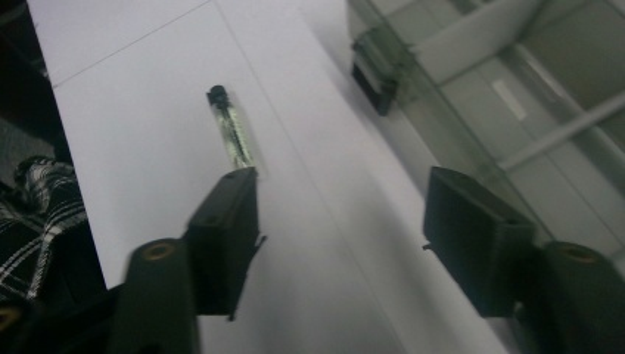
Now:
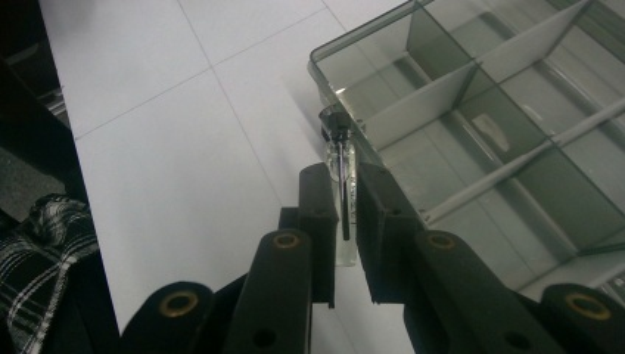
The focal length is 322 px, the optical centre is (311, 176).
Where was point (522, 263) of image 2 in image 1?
[607, 232]
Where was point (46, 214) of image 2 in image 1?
[30, 179]
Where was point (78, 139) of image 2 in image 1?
[57, 86]
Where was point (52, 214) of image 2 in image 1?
[36, 178]
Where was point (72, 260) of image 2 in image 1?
[57, 231]
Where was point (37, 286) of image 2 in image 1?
[20, 260]
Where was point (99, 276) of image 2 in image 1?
[89, 247]
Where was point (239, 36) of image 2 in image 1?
out of view
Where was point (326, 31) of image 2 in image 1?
out of view
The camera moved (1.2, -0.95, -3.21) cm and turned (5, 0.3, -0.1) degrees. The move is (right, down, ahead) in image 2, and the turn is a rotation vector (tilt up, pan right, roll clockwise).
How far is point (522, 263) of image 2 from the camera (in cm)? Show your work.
Same point in image 1: (607, 232)
Lens distortion: small
Without the rotation = (607, 232) rotated by (-5, -0.3, 0.1) degrees = (609, 262)
Parallax in x = 609 - 522 = 87 px
Pixels from centre = 609 - 311 = 298 px
Depth = (focal length * move right - pixels from centre * move ahead) / parallax = (322 * 1.2 - 298 * (-3.21)) / 87 = (386.4 - (-956.58)) / 87 = 1342.98 / 87 = 15.4 cm
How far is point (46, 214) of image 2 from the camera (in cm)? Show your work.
Same point in image 1: (30, 179)
Lens distortion: small
Without the rotation = (30, 179) rotated by (-5, -0.3, 0.1) degrees = (26, 207)
Parallax in x = 26 - 46 = -20 px
Pixels from centre = 26 - 311 = -285 px
Depth = (focal length * move right - pixels from centre * move ahead) / parallax = (322 * 1.2 - (-285) * (-3.21)) / (-20) = (386.4 - 914.85) / (-20) = -528.45 / (-20) = 26.4 cm
